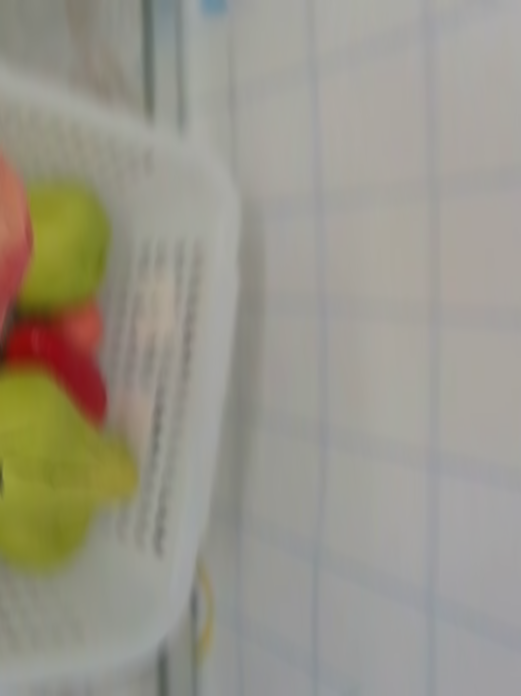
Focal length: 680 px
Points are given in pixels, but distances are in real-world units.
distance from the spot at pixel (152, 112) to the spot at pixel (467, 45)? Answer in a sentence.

I'd say 0.225 metres.

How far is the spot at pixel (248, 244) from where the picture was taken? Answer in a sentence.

It's roughly 0.440 metres from the lens.

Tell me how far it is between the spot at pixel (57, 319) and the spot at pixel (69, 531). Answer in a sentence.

The distance is about 0.110 metres.

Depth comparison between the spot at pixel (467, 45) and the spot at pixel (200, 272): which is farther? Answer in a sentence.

It would be the spot at pixel (200, 272).

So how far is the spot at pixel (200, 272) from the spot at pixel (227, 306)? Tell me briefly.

Estimated: 0.024 metres.

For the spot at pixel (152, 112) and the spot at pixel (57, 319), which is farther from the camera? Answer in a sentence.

The spot at pixel (152, 112) is deeper.

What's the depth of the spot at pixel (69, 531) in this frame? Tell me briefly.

0.348 metres from the camera.

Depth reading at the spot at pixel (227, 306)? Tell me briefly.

About 0.364 metres.

